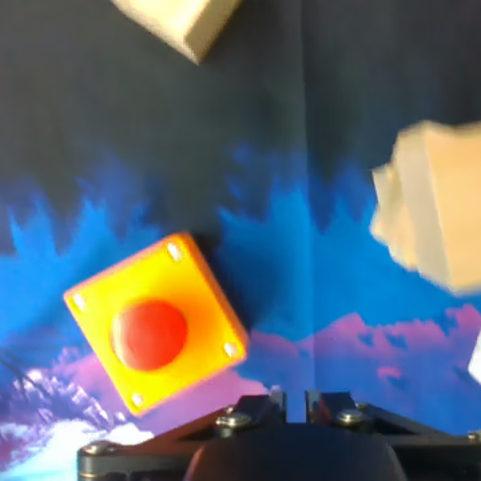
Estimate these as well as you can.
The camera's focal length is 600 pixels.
Input: Check whether the width of the block @ (150, 309) is under 6.9 inches. (Y/N)
Output: Y
